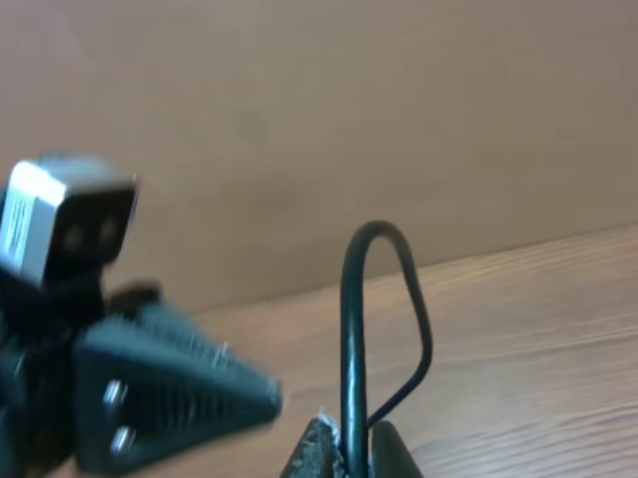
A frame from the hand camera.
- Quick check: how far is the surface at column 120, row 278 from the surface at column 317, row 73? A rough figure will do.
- approx. 42 centimeters
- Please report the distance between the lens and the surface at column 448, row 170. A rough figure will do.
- approx. 63 centimeters
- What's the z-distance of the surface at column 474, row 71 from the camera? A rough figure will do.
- approx. 53 centimeters
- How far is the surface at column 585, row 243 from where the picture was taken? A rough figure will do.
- approx. 70 centimeters
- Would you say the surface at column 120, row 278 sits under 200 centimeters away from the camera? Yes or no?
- yes
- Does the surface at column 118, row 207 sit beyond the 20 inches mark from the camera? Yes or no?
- no
